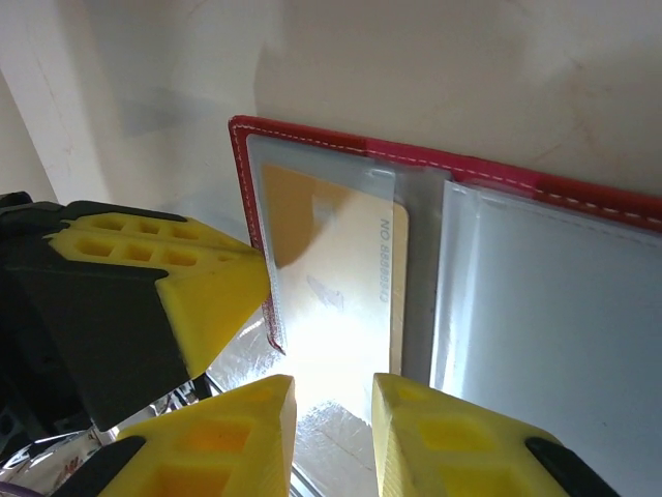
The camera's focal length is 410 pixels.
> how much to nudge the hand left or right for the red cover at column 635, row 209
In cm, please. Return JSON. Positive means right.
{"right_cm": 4.8}
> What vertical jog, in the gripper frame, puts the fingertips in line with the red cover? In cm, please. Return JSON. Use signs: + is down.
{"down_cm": -4.9}
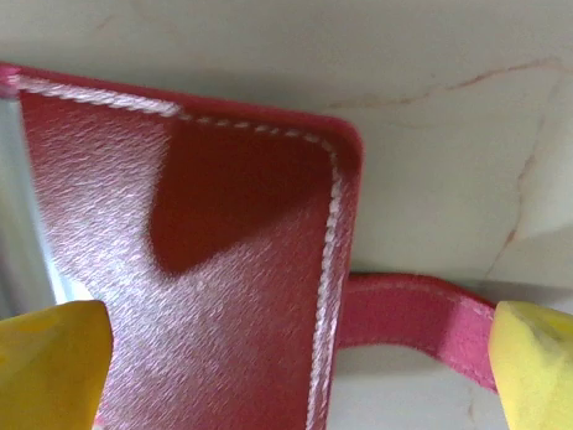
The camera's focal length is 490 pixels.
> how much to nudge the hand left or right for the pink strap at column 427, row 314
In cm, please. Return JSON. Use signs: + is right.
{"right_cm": 2.7}
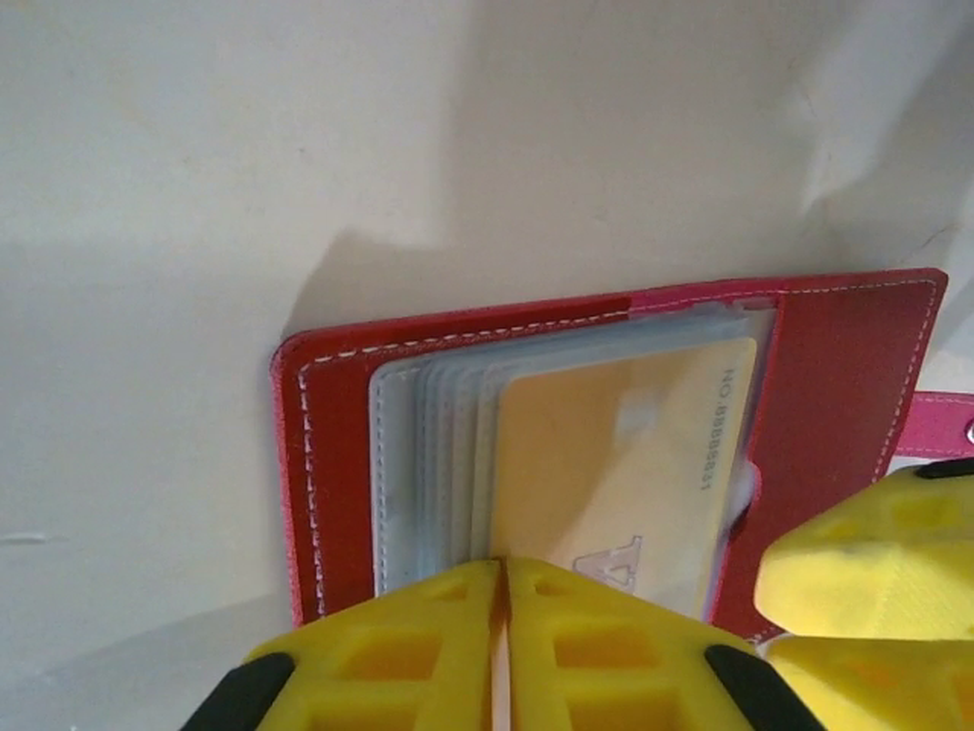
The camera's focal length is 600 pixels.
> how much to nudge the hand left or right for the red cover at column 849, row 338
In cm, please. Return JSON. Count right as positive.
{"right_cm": 8.2}
